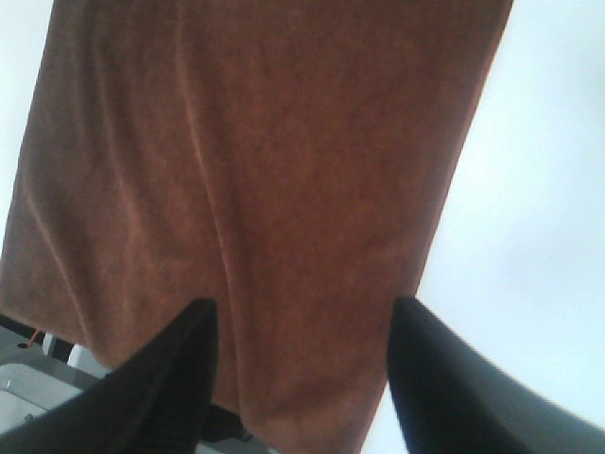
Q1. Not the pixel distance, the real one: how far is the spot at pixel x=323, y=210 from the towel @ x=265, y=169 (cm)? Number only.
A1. 4.9

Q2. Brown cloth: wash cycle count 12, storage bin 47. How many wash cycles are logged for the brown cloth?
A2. 12 wash cycles

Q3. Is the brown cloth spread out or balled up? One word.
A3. Spread

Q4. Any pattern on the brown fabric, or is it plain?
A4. It's plain brown with no printed pattern, just some soft creases.

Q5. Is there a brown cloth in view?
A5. Yes, a brown cloth fills much of the view.

